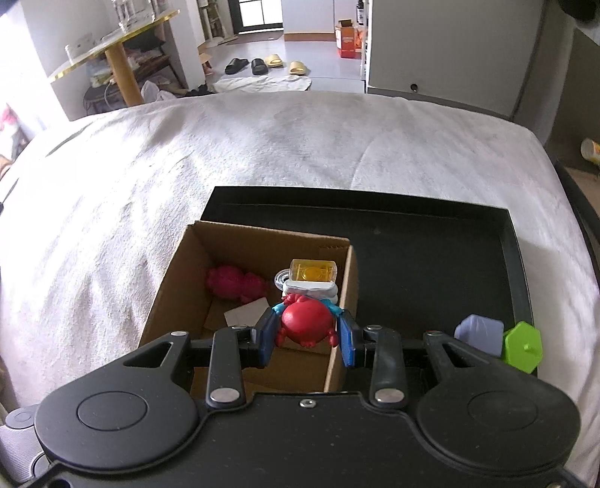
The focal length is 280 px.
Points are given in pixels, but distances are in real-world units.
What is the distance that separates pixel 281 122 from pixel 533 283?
53.9cm

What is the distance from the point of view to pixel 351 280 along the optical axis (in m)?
0.218

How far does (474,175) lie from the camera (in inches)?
16.67

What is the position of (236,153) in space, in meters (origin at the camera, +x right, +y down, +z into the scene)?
(-0.134, -0.176, 0.490)

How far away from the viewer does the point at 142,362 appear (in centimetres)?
7.0

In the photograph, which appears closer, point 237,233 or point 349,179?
point 237,233

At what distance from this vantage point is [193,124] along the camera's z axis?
0.577 meters

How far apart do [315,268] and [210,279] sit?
17.1cm

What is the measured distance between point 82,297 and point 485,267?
0.601 m

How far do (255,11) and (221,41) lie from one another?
1.804ft

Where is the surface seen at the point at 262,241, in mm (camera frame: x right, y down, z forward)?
(-41, -5, 252)

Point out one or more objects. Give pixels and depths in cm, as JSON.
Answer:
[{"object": "magenta toy", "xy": [234, 283], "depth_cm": 27.8}, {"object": "pale lilac block", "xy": [478, 332], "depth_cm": 23.8}, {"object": "shallow black tray", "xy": [431, 263], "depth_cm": 33.0}, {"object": "red crab toy", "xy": [306, 323], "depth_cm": 12.3}]

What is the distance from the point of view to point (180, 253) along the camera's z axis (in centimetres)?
24.1

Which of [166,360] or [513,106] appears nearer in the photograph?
[166,360]

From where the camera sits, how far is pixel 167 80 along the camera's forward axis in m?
1.383

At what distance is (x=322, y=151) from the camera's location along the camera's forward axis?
0.476 m

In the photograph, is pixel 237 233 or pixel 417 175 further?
pixel 417 175

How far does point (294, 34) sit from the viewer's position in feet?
7.109
